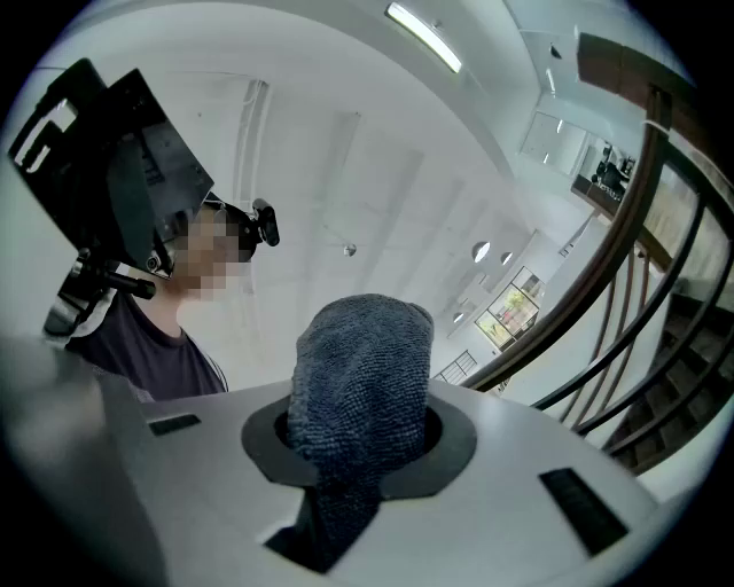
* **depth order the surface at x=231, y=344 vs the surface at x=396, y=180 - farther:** the surface at x=231, y=344
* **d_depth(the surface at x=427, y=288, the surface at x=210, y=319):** 306cm
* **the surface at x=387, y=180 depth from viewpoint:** 244cm
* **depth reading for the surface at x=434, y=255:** 438cm
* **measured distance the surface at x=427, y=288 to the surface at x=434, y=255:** 138cm
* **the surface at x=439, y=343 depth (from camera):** 727cm
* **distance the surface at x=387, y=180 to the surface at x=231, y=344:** 426cm
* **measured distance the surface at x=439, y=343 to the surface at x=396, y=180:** 699cm
